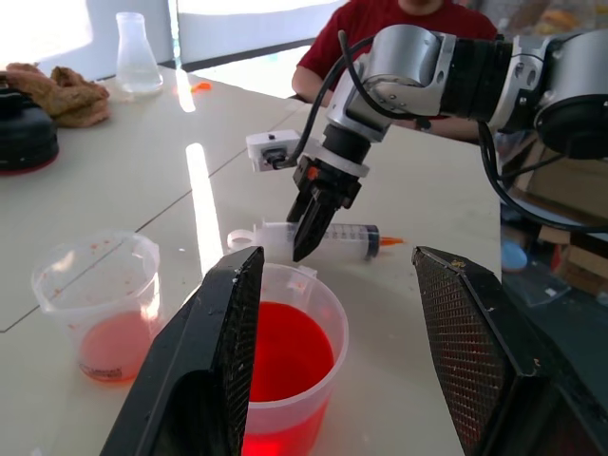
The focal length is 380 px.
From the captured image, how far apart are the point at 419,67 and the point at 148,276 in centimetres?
25.5

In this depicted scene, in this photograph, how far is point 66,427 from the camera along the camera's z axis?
258 millimetres

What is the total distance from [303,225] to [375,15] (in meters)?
0.936

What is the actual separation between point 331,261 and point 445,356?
331mm

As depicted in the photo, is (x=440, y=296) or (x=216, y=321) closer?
(x=216, y=321)

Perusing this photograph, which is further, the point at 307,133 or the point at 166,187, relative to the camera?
the point at 166,187

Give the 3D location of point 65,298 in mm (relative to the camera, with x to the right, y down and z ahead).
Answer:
(-166, 49, 256)

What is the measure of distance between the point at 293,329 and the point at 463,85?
0.721 ft

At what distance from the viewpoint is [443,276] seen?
0.084 metres

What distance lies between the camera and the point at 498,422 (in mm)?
62

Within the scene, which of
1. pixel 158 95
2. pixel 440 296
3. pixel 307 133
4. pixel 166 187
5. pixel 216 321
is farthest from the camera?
pixel 158 95

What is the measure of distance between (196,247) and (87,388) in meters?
0.173

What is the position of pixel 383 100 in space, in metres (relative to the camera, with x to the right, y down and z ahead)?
(0.064, -0.104, 0.306)

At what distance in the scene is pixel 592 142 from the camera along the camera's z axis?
0.255 metres

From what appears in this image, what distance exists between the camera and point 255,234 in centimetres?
40.7

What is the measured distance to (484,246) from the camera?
18.33 inches

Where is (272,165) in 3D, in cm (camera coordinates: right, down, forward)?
(-3.2, -6.0, 36.4)

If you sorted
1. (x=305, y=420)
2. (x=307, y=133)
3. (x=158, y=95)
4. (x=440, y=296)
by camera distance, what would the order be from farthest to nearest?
(x=158, y=95)
(x=307, y=133)
(x=305, y=420)
(x=440, y=296)

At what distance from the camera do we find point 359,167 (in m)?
0.353

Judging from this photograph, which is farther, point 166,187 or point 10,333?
point 166,187

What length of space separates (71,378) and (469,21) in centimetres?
117.3

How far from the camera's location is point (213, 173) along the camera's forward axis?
545 millimetres

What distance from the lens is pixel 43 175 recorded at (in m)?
0.507
